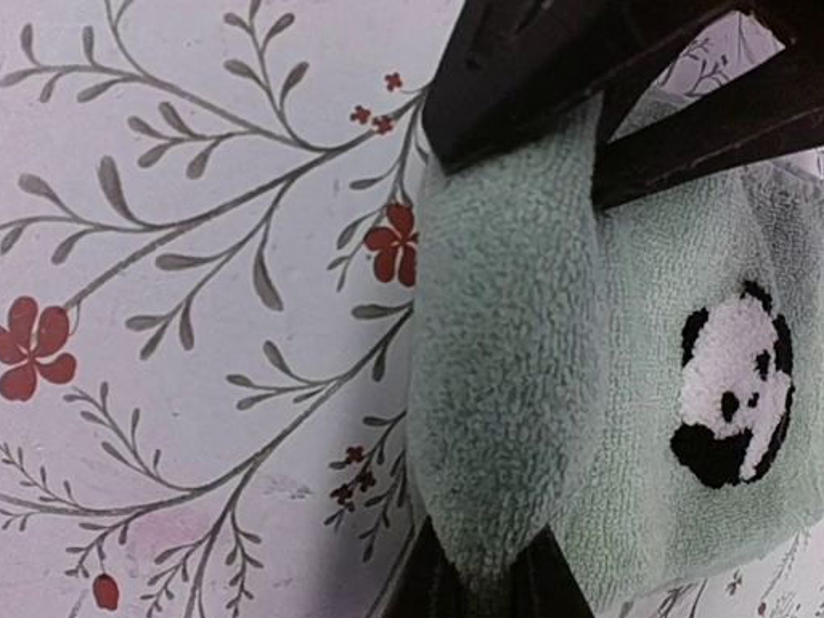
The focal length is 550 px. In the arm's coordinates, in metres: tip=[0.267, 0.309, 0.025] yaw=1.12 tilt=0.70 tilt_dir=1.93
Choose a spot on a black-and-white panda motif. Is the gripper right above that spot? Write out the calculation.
Black-and-white panda motif: pixel (736, 394)
Spot straight below the gripper: (443, 500)
Gap right in the picture ≈ 0.092 m
Gap up in the picture ≈ 0.011 m
Picture right, in the arm's axes = (cos(yaw), sin(yaw)) = (cos(1.12), sin(1.12)) = (0.436, 0.900)
Picture up, in the arm's axes = (-sin(yaw), cos(yaw)) = (-0.900, 0.436)
Move = gap right × picture right + gap up × picture up = 0.092 × (0.436, 0.900) + 0.011 × (-0.900, 0.436) = (0.030, 0.088) m
Goal = tip + move = (0.267, 0.309) + (0.030, 0.088) = (0.297, 0.397) m
Distance to move = √(0.030² + 0.088²) = 0.093 m
Lined up (within 0.02 m)? 0.093 ≥ 0.02, so no
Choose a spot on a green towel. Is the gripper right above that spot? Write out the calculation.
Green towel: pixel (632, 368)
Spot straight below the gripper: (443, 500)
Gap right in the picture ≈ 0.048 m
Gap up in the picture ≈ 0.025 m
Picture right, in the arm's axes = (cos(yaw), sin(yaw)) = (cos(1.12), sin(1.12)) = (0.436, 0.900)
Picture up, in the arm's axes = (-sin(yaw), cos(yaw)) = (-0.900, 0.436)
Move = gap right × picture right + gap up × picture up = 0.048 × (0.436, 0.900) + 0.025 × (-0.900, 0.436) = (-0.002, 0.054) m
Goal = tip + move = (0.267, 0.309) + (-0.002, 0.054) = (0.265, 0.363) m
Distance to move = √((-0.002)² + 0.054²) = 0.054 m
Lined up (within 0.02 m)? 0.054 ≥ 0.02, so no
